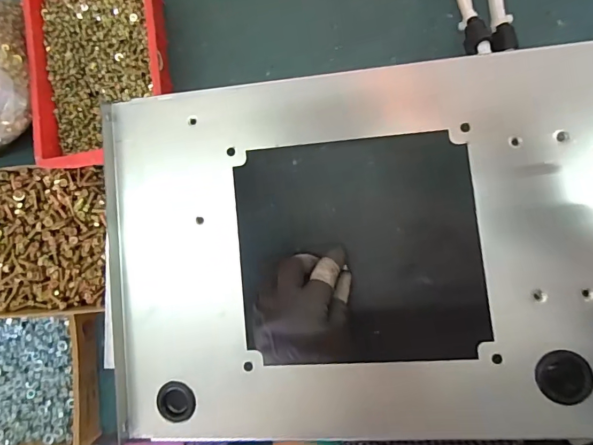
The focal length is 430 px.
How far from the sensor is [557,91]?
34.3 cm

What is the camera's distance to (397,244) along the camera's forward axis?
1.406ft

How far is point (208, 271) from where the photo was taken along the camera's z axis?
0.28m

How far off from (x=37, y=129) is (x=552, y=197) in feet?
1.53

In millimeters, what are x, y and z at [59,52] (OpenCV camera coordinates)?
(-242, -172, 390)

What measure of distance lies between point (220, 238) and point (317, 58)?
24.1cm

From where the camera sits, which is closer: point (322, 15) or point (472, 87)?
point (472, 87)

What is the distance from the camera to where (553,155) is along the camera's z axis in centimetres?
37.3

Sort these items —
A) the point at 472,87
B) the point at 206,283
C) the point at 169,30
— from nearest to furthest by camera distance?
1. the point at 206,283
2. the point at 472,87
3. the point at 169,30

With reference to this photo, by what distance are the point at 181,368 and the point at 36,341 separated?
231 mm

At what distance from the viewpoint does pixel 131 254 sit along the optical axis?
0.955 feet

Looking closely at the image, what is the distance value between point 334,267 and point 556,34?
305mm

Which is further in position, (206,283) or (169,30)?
(169,30)

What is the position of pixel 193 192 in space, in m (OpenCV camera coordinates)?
(-0.072, -0.022, 0.288)

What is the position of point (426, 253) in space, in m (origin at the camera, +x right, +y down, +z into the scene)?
(0.116, 0.025, 0.420)

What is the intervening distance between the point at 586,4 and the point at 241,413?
47.1 cm

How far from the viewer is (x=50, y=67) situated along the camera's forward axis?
39.0 cm

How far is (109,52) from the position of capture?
386mm

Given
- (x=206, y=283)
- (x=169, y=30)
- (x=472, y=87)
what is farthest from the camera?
(x=169, y=30)

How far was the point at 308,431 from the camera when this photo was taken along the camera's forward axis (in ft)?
1.14

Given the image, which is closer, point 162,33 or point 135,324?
point 135,324

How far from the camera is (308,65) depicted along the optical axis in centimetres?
43.0

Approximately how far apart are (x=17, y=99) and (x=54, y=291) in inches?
7.25
